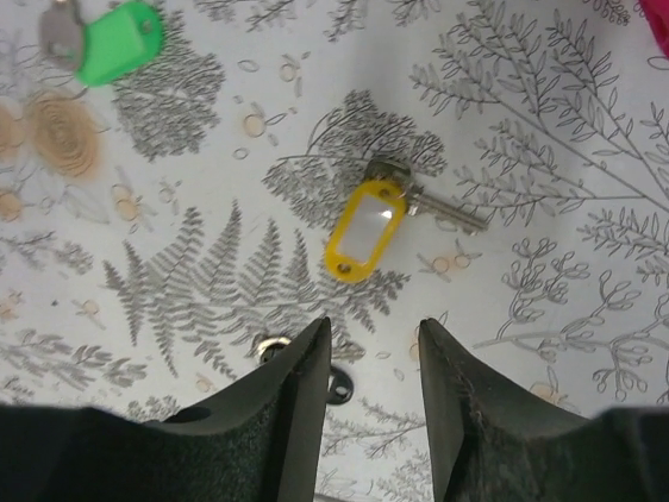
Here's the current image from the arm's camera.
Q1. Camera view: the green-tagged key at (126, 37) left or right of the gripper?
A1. Left.

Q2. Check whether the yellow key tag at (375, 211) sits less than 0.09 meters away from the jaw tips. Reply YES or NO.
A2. YES.

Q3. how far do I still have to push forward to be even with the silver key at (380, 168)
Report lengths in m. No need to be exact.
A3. 0.07 meters.

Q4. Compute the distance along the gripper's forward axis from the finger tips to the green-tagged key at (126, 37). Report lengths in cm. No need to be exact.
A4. 11 centimeters.

